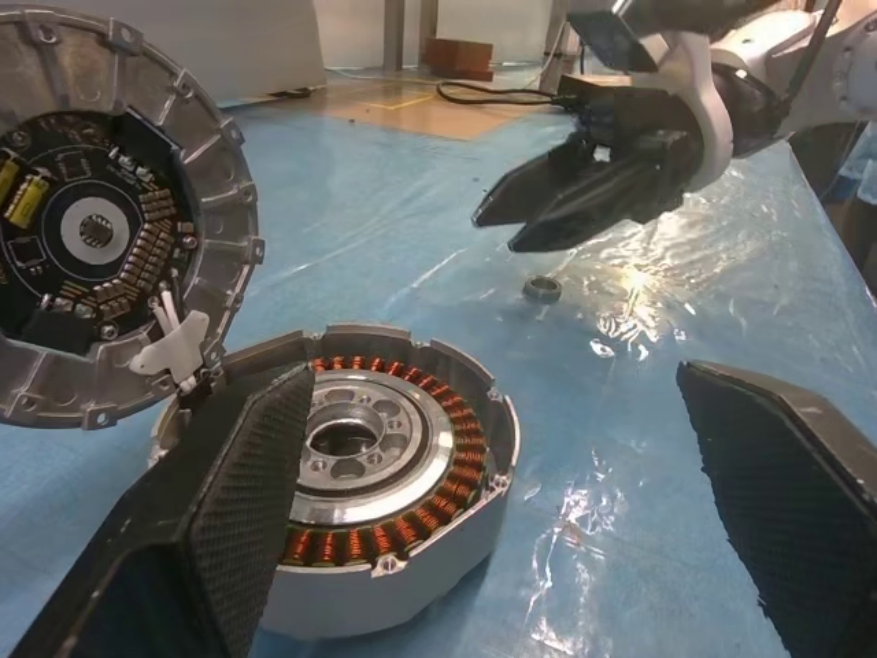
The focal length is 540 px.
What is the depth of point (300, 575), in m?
0.10
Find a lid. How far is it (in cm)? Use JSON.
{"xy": [129, 191], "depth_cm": 13.2}
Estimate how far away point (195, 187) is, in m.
0.14
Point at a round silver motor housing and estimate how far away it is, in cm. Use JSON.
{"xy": [315, 602], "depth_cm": 10.9}
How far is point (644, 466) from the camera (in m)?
0.19
